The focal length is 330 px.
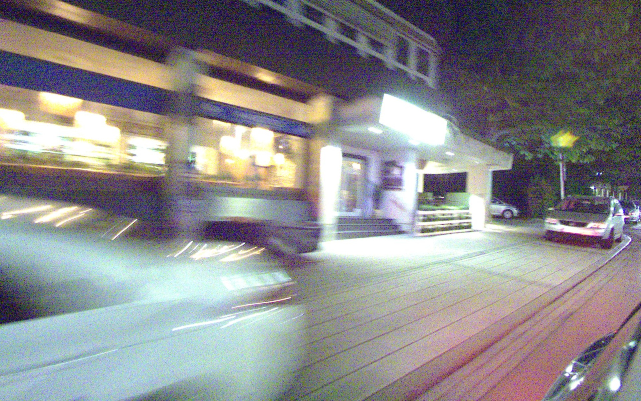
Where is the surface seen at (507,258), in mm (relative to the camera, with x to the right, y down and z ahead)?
(4508, 1386, 7793)

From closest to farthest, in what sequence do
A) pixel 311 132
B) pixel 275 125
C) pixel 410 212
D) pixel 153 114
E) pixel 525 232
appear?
pixel 153 114, pixel 275 125, pixel 311 132, pixel 410 212, pixel 525 232

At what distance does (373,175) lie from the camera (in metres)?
12.1

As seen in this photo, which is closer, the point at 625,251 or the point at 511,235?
the point at 625,251

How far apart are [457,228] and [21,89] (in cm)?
1246

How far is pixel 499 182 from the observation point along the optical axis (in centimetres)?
3413

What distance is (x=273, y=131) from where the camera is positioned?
360 inches

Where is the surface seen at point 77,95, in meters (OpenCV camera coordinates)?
(-4.29, -1.75, 5.96)

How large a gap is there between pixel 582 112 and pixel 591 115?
0.36 m

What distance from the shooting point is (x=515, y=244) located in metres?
9.80

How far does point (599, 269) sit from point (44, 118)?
1699cm

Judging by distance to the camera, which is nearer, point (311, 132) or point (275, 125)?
point (275, 125)

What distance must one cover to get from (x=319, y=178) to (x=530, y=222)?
15.3 metres

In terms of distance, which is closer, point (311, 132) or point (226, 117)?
point (226, 117)

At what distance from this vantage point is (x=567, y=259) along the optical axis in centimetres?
796

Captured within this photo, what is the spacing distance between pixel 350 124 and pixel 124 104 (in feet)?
16.9

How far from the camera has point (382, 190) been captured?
38.3 ft

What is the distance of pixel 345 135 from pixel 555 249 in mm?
6707

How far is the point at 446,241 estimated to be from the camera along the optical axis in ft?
32.0

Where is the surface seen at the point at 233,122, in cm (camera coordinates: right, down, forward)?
(-210, -180, 839)

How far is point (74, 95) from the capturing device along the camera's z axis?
19.5 ft

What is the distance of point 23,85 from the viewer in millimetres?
5507

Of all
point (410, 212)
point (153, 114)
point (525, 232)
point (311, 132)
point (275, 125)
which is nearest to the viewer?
point (153, 114)
